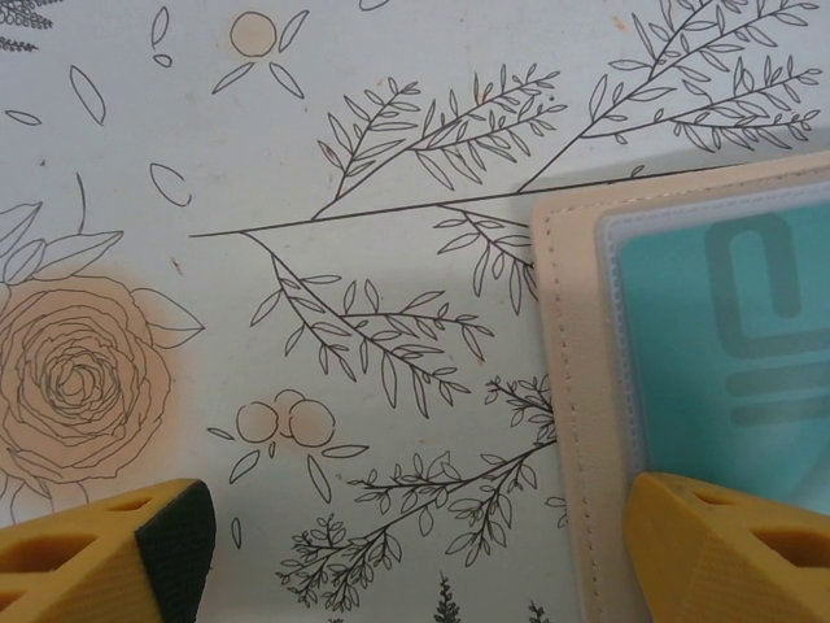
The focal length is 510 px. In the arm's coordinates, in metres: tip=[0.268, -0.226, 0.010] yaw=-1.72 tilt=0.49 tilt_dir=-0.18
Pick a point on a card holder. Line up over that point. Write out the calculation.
Card holder: pixel (577, 390)
Where the gripper would land: (419, 493)
Offset right in the image ≈ 0.030 m
Offset up in the image ≈ 0.020 m
Image right, in the arm's axes = (cos(yaw), sin(yaw)) = (cos(-1.72), sin(-1.72)) = (-0.149, -0.989)
Image up, in the arm's axes = (-sin(yaw), cos(yaw)) = (0.989, -0.149)
Move = offset right * image right + offset up * image up = 0.030 * (-0.149, -0.989) + 0.020 * (0.989, -0.149) = (0.015, -0.033) m
New position = tip + move = (0.268, -0.226) + (0.015, -0.033) = (0.283, -0.259) m
Distance to move = sqrt(0.015^2 + (-0.033)^2) = 0.036 m
Lined up before moving (within 0.02 m)? 0.036 >= 0.02, so no
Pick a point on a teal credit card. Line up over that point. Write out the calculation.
Teal credit card: pixel (726, 326)
Where the gripper would land: (419, 493)
Offset right in the image ≈ 0.057 m
Offset up in the image ≈ 0.031 m
Image right, in the arm's axes = (cos(yaw), sin(yaw)) = (cos(-1.72), sin(-1.72)) = (-0.149, -0.989)
Image up, in the arm's axes = (-sin(yaw), cos(yaw)) = (0.989, -0.149)
Move = offset right * image right + offset up * image up = 0.057 * (-0.149, -0.989) + 0.031 * (0.989, -0.149) = (0.022, -0.061) m
New position = tip + move = (0.268, -0.226) + (0.022, -0.061) = (0.290, -0.287) m
Distance to move = sqrt(0.022^2 + (-0.061)^2) = 0.065 m
Lined up before moving (within 0.02 m)? 0.065 >= 0.02, so no
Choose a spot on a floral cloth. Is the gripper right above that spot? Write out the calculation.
Floral cloth: pixel (260, 195)
Where the gripper would land: (419, 493)
Offset right in the image ≈ -0.030 m
Offset up in the image ≈ 0.059 m
Image right, in the arm's axes = (cos(yaw), sin(yaw)) = (cos(-1.72), sin(-1.72)) = (-0.149, -0.989)
Image up, in the arm's axes = (-sin(yaw), cos(yaw)) = (0.989, -0.149)
Move = offset right * image right + offset up * image up = -0.030 * (-0.149, -0.989) + 0.059 * (0.989, -0.149) = (0.063, 0.021) m
New position = tip + move = (0.268, -0.226) + (0.063, 0.021) = (0.331, -0.205) m
Distance to move = sqrt(0.063^2 + 0.021^2) = 0.066 m
Lined up (within 0.02 m)? 0.066 >= 0.02, so no
